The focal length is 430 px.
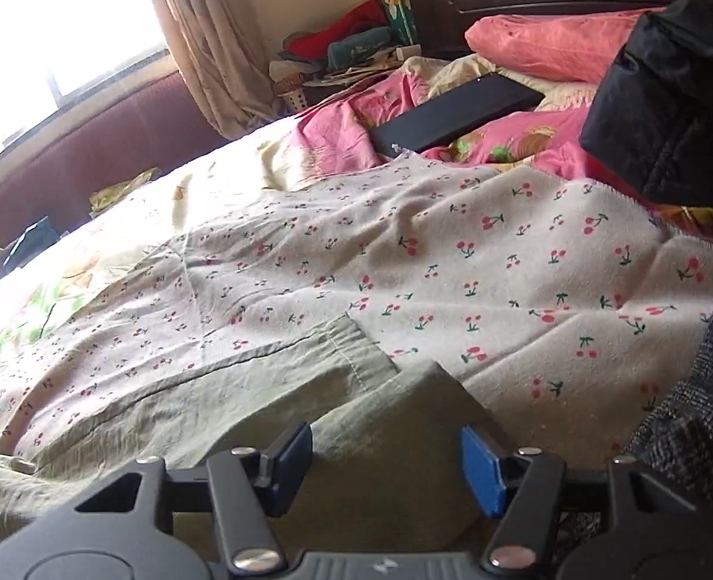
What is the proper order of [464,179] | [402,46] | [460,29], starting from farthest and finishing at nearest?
1. [402,46]
2. [460,29]
3. [464,179]

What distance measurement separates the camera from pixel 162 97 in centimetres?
170.7

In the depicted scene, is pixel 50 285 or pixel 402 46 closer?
pixel 50 285

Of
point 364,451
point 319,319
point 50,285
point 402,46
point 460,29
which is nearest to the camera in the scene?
point 364,451

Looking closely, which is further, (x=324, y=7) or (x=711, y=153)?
(x=324, y=7)

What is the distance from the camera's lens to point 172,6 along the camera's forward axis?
150.2cm

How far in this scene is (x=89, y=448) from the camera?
0.251 meters

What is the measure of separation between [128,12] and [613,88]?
7.729 feet

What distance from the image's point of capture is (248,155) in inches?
32.21

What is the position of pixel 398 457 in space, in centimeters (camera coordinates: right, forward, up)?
(1.4, 14.1, -5.7)

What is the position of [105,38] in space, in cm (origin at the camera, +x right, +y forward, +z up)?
(-127.9, 167.5, 129.8)

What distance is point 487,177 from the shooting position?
1.213 feet

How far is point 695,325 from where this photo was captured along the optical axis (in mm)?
170

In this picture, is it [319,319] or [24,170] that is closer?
[319,319]

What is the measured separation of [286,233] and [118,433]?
236 millimetres

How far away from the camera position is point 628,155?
20.4 cm

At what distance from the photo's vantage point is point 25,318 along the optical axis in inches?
22.15

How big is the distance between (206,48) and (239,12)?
25.3cm

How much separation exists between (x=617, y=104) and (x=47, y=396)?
0.510m

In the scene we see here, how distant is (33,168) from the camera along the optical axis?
159.6cm

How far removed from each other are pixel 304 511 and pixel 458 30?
1.136 metres

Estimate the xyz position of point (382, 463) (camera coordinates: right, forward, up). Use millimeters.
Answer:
(8, 140, -58)

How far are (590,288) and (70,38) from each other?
8.166 feet
